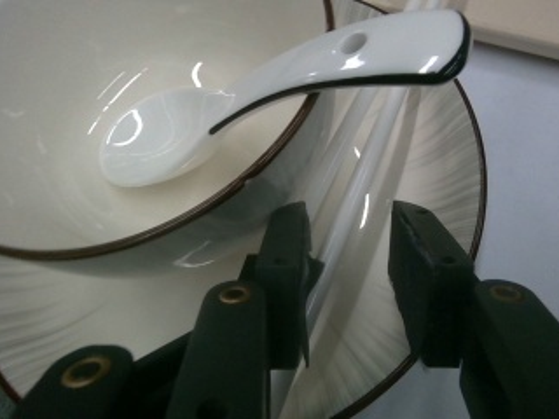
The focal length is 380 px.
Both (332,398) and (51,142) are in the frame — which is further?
(51,142)

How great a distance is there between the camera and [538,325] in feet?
0.187

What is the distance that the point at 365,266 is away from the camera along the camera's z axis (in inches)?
5.22

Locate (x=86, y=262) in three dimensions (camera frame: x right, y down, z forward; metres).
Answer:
(-0.041, 0.011, 0.084)

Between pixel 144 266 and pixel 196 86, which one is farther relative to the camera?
pixel 196 86

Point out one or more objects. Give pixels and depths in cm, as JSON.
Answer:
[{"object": "chopsticks", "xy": [362, 175], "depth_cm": 14.6}, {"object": "white spoon", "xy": [292, 74], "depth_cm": 8.4}]

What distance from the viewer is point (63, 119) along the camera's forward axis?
0.139 m

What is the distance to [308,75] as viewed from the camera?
8.0 centimetres

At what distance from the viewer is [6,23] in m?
0.129

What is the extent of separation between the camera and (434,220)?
8.6 centimetres

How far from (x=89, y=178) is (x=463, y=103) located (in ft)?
0.439

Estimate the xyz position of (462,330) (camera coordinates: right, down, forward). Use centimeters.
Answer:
(3.5, 2.4, 7.0)

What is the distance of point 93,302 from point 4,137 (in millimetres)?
63

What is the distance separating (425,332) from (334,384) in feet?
0.149

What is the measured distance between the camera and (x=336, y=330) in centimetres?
12.4

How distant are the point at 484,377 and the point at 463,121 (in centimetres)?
9.0

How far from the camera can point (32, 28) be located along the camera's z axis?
132 millimetres

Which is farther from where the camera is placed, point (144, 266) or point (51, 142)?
point (51, 142)
